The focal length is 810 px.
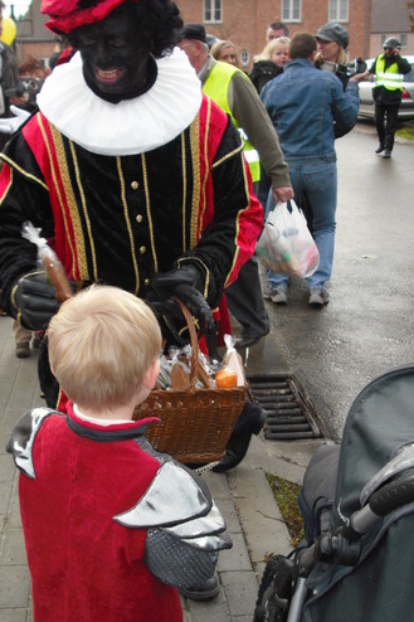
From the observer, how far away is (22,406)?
176 inches

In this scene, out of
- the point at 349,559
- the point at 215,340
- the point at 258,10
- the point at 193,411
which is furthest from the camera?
the point at 258,10

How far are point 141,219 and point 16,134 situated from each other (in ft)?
1.61

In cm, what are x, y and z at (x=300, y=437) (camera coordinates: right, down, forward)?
(48, 66, 424)

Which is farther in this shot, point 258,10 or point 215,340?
point 258,10

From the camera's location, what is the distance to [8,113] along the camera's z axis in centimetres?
597

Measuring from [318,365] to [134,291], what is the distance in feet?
8.99

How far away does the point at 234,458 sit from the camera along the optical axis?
3563 millimetres

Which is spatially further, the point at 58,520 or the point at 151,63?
the point at 151,63

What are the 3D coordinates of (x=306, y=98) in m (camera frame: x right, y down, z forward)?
(0.74, -1.58, 6.09)

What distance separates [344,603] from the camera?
1.62 metres

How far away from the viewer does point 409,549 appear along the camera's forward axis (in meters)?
1.44

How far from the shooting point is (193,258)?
2605mm

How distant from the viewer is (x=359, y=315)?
6.18m

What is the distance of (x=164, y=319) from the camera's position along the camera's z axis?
8.51 ft

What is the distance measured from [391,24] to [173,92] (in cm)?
7377

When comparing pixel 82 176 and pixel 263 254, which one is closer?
pixel 82 176

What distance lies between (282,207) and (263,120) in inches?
22.1

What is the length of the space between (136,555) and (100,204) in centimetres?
121

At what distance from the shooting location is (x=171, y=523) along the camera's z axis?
5.69 ft

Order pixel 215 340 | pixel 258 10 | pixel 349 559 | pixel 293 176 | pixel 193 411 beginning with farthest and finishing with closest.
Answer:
pixel 258 10 → pixel 293 176 → pixel 215 340 → pixel 193 411 → pixel 349 559

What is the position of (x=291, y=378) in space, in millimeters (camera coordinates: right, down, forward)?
(518, 414, 5009)

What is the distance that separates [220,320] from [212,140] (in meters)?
0.71
